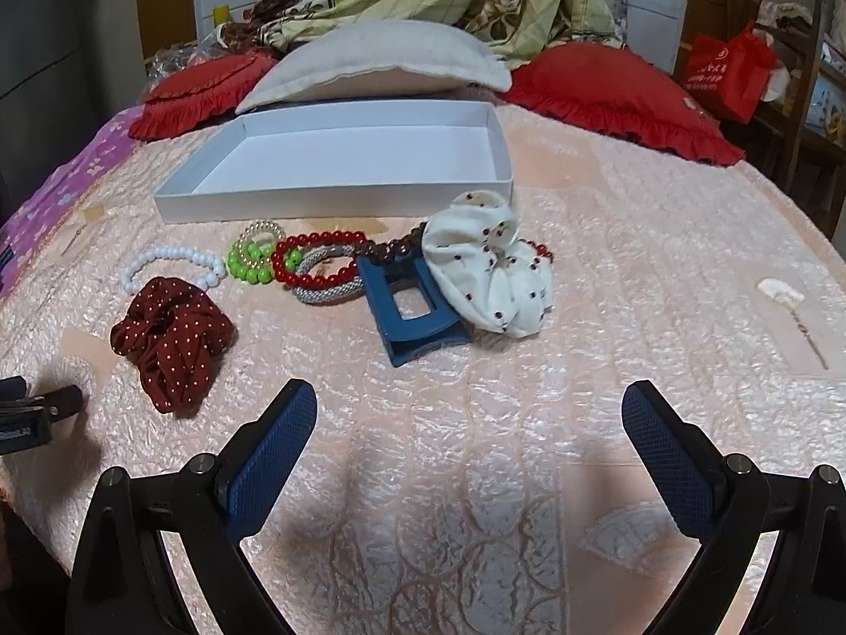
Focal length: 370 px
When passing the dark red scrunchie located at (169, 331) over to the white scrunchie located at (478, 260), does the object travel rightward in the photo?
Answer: yes
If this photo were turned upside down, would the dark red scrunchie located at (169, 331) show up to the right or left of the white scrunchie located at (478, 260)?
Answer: right
